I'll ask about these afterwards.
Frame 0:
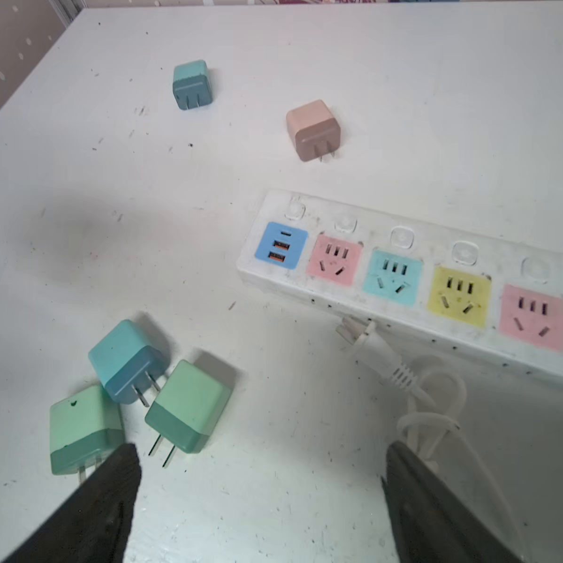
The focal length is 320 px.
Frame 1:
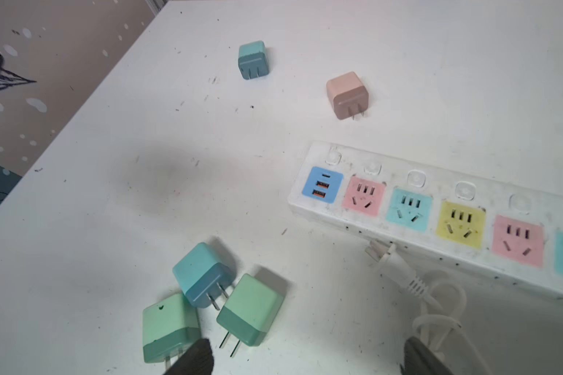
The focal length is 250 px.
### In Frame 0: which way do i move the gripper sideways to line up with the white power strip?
Right.

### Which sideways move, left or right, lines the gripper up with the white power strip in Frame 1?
Right.

